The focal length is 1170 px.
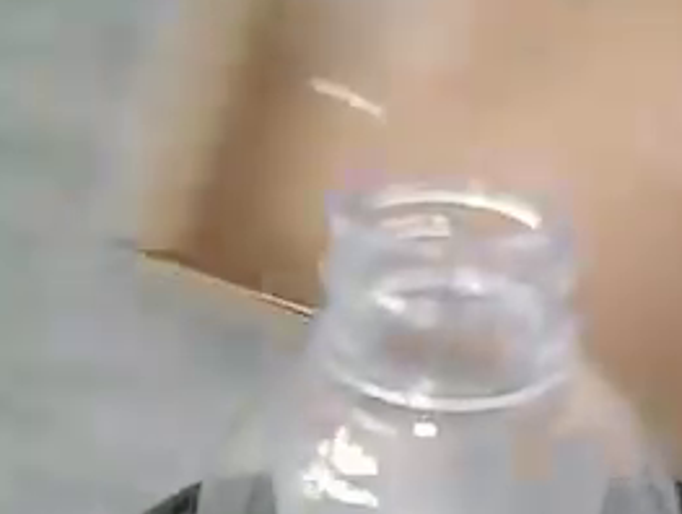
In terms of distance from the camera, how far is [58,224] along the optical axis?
0.940ft

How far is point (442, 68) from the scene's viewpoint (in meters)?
0.296

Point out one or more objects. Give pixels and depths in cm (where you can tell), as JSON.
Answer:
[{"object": "clear bottle", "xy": [447, 473]}, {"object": "cardboard box", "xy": [626, 110], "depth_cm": 29.4}]

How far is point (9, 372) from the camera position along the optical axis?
0.278 metres

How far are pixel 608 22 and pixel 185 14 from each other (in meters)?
0.106

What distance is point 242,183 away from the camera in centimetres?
28.8

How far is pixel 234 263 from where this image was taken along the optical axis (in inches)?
11.19

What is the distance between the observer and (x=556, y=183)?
29.0 cm

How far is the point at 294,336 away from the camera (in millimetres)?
277

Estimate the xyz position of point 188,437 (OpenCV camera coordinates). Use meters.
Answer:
(-0.035, 0.041, 0.273)

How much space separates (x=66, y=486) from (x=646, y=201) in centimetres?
15.4

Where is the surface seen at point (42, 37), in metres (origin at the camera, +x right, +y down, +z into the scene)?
(-0.071, -0.053, 0.299)

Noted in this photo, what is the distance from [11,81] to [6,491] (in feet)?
0.321

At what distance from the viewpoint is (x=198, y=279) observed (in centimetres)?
28.0
